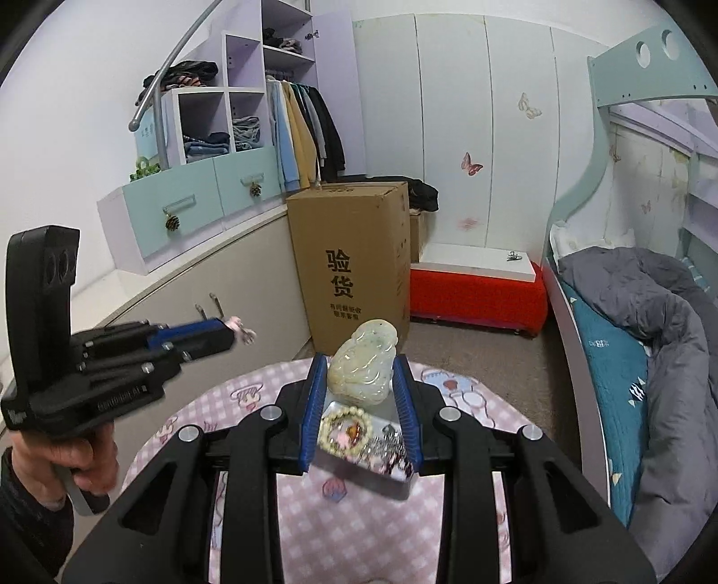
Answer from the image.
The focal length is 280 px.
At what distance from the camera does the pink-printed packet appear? No pink-printed packet visible.
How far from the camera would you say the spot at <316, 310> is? ~1.32 m.
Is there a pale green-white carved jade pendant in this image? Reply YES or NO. YES.
